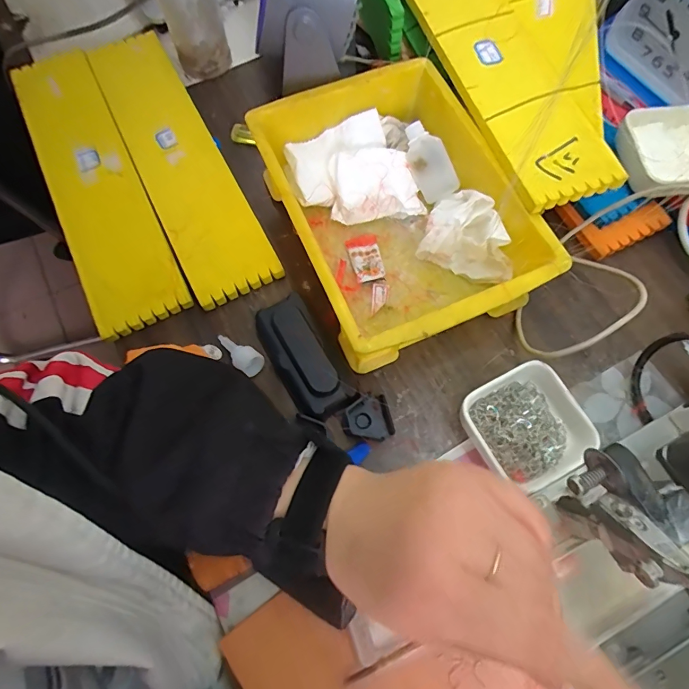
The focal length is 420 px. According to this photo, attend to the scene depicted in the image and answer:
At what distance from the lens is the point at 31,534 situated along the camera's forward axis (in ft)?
0.64

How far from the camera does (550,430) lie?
329 millimetres

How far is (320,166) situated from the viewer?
393mm

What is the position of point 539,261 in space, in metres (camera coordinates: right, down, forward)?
(0.147, -0.063, 0.317)

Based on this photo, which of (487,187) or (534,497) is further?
(487,187)

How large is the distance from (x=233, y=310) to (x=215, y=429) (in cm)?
15.8

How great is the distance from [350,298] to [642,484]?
24.6 centimetres

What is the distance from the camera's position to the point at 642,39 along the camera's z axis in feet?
1.38

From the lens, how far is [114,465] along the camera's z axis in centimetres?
24.2

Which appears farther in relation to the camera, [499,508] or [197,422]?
[197,422]

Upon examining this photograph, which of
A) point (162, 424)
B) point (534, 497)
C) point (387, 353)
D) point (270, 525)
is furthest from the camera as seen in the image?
point (387, 353)

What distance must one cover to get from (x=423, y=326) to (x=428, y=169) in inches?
7.26

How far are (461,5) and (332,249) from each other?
0.26 meters

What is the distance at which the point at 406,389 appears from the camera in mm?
355

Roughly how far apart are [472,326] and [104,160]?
0.39 metres

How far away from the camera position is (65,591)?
0.21m

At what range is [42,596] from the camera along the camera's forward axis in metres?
0.21

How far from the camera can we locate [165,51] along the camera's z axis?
515mm

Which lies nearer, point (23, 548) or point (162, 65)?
point (23, 548)

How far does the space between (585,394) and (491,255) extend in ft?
0.47

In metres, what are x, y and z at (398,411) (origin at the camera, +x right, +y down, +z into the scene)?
(0.045, 0.055, 0.347)

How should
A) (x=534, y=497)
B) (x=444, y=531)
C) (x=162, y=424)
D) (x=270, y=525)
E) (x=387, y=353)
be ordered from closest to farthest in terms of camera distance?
(x=444, y=531)
(x=270, y=525)
(x=162, y=424)
(x=534, y=497)
(x=387, y=353)

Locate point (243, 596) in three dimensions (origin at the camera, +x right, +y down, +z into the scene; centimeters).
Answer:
(-7.2, 18.1, 30.1)
